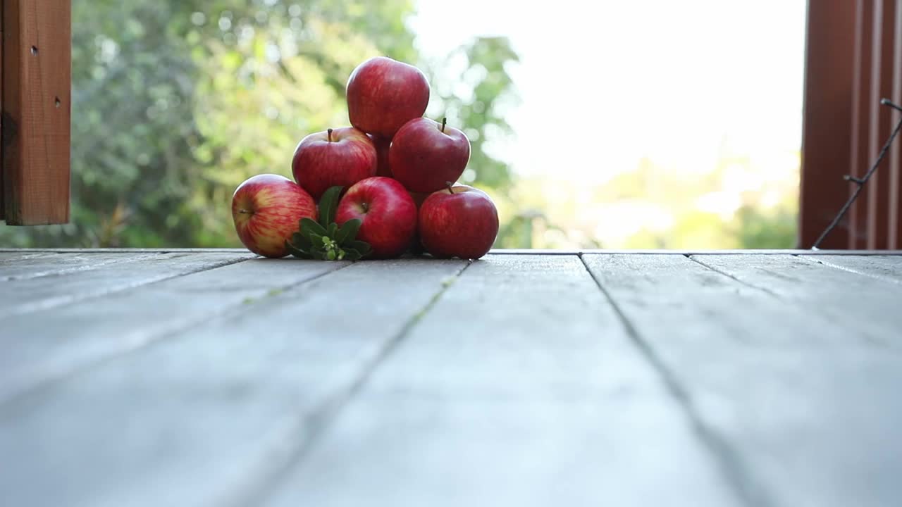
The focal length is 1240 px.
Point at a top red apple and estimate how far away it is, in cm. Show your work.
Position in the image: (385, 96)
Opposite edges: (347, 111), (425, 79)
Size in the image = √((425 - 347)² + (111 - 79)²) = 84 px
Physical size ≈ 7.7 cm
Depth = focal length · physical size / size in the image = 1240 · 7.7 / 84 = 113.7 cm
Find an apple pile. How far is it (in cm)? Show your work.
Position in the image: (371, 182)
Opposite edges: (234, 219), (468, 156)
Size in the image = √((468 - 234)² + (219 - 156)²) = 242 px
Physical size ≈ 21.1 cm
Depth = focal length · physical size / size in the image = 1240 · 21.1 / 242 = 108.1 cm
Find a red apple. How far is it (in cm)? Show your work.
Position in the image: (332, 160)
Opposite edges: (292, 172), (375, 147)
Size in the image = √((375 - 292)² + (172 - 147)²) = 87 px
Physical size ≈ 7.7 cm
Depth = focal length · physical size / size in the image = 1240 · 7.7 / 87 = 109.7 cm
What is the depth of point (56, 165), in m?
1.11
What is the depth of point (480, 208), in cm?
105.2
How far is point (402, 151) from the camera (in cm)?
108.6
